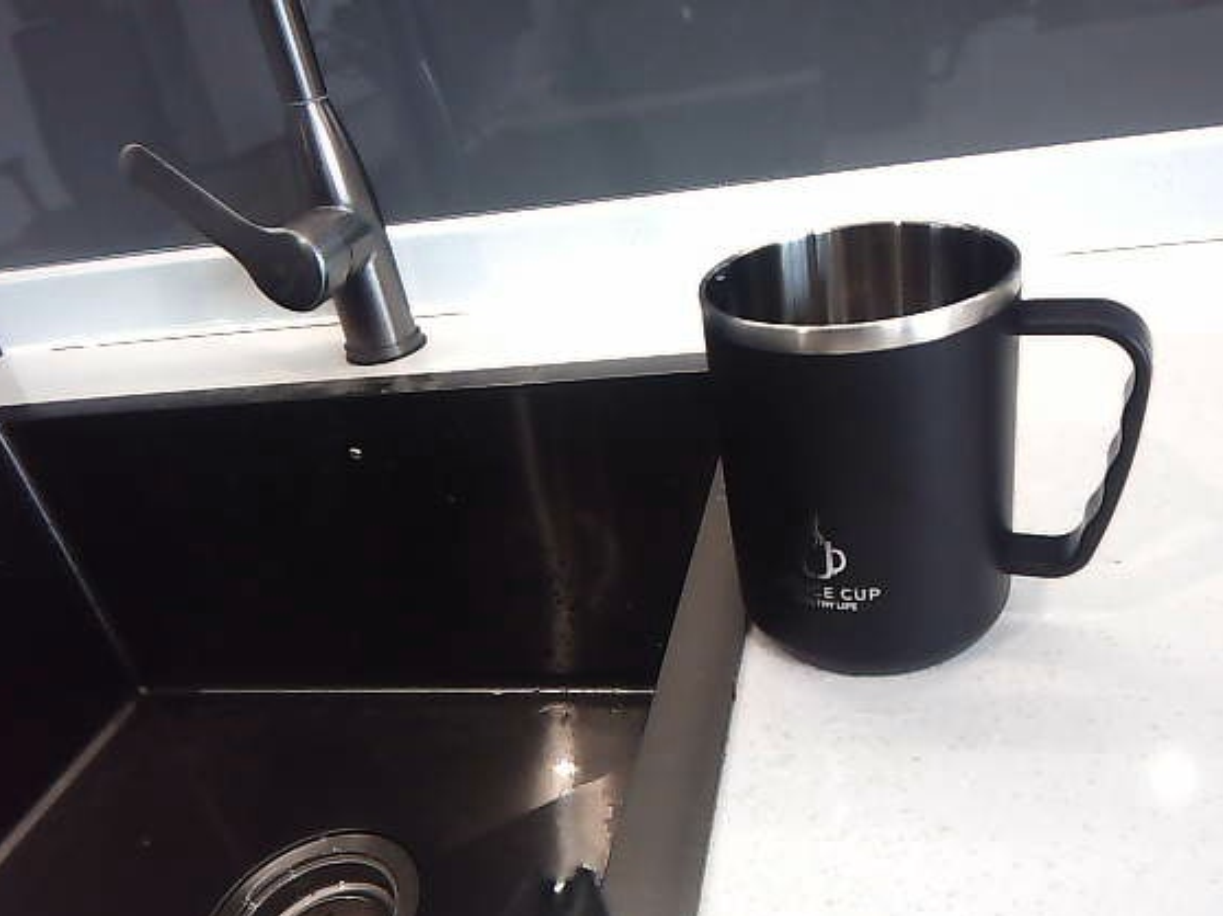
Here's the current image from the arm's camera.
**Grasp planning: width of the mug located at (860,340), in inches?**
Approx. 4.3 inches.

